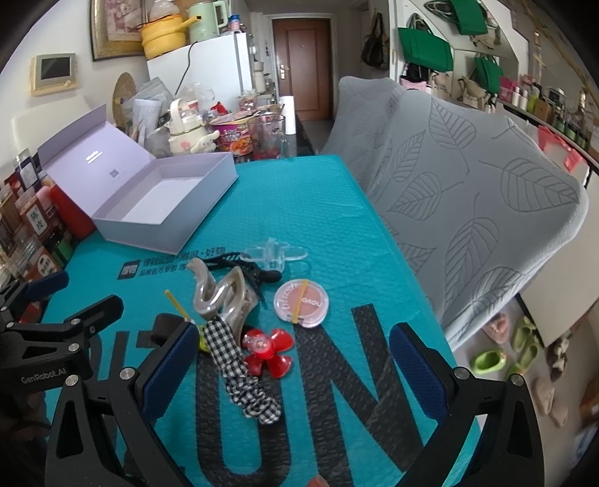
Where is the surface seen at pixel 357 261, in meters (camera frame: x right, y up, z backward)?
(0.075, -0.007, -0.268)

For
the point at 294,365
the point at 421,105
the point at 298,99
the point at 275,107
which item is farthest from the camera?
the point at 298,99

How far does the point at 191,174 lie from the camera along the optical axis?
0.46 meters

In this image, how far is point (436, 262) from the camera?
0.34 metres

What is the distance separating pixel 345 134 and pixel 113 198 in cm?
78.3

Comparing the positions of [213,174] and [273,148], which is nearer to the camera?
[213,174]

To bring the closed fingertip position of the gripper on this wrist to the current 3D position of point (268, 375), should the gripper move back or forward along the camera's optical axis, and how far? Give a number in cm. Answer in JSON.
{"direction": "forward", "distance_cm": 5.7}

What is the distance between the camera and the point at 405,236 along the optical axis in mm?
407

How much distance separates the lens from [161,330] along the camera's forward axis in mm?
181

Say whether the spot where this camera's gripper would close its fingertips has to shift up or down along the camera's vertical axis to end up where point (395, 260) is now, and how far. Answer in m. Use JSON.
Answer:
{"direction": "up", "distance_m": 0.031}

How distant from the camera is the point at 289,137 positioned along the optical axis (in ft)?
2.13

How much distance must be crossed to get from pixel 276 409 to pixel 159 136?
1.873 feet

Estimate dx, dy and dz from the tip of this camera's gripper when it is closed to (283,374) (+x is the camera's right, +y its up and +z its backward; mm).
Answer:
(-11, -67, -54)

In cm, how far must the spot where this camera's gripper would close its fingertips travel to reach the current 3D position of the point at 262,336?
7.1

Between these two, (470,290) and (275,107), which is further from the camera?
(275,107)

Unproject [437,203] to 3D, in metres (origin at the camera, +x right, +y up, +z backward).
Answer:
(0.255, 0.092, -0.346)

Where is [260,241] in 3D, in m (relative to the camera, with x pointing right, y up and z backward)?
(-0.046, 0.019, -0.308)

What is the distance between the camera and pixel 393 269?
251 mm

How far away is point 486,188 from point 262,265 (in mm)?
355

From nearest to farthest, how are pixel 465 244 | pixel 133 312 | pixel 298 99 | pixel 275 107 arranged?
pixel 133 312, pixel 465 244, pixel 275 107, pixel 298 99

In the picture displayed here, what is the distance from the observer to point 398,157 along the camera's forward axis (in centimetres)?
42.4

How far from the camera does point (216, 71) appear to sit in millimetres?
767

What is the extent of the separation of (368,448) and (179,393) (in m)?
0.17

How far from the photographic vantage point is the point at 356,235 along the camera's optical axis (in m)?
0.30

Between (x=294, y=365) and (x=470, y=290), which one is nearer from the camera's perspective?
(x=294, y=365)

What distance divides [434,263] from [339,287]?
0.21 m

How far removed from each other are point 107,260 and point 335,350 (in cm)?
39.0
